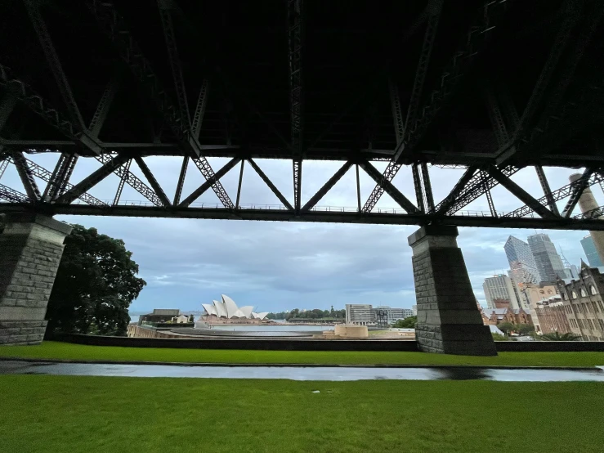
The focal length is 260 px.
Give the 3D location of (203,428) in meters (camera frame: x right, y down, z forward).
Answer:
(-1.60, 3.28, 4.26)

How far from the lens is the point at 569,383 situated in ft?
25.1

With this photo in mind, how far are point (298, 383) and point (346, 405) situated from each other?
84.1 inches

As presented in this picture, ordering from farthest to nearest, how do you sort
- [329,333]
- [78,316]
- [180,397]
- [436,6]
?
1. [329,333]
2. [78,316]
3. [436,6]
4. [180,397]

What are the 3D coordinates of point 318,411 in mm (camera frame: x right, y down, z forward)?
(316, 3582, 5055)

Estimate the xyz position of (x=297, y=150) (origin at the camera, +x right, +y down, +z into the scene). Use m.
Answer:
(-0.25, -3.89, 13.30)

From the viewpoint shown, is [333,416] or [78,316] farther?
[78,316]

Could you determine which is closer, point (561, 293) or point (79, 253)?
point (79, 253)

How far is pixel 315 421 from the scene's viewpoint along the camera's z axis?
4590mm

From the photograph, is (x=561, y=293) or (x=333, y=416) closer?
(x=333, y=416)

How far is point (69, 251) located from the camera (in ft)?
75.6

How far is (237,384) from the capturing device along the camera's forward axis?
278 inches

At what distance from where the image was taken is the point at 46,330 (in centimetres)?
1980

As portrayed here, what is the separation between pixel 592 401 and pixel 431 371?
4497 millimetres

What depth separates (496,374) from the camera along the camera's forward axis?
9602 millimetres

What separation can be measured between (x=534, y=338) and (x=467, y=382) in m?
89.9

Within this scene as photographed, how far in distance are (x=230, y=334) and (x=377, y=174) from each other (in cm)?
4665

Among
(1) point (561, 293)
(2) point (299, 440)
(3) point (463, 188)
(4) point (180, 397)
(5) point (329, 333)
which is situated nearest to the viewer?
(2) point (299, 440)

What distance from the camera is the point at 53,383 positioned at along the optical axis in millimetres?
6711

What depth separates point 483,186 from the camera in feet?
46.3

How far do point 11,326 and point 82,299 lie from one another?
8777 millimetres

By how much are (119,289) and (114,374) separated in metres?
22.5

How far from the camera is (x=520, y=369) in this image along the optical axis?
10.8 metres
